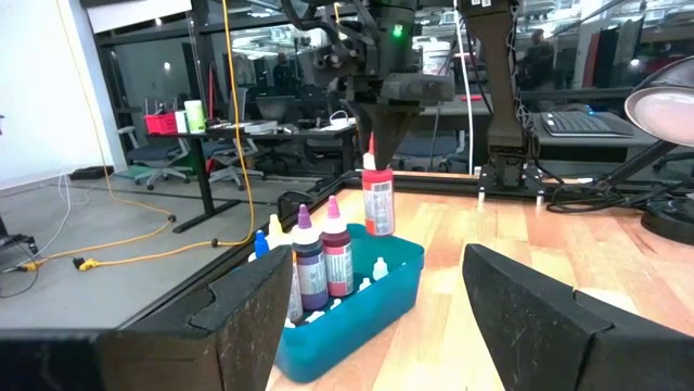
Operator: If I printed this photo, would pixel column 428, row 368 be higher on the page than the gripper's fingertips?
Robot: No
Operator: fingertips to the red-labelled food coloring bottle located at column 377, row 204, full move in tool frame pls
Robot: Right by 0.020 metres, down by 0.085 metres and forward by 0.274 metres
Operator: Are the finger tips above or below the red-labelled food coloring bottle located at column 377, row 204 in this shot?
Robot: Below
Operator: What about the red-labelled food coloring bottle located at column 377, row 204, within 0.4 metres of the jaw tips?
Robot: Yes
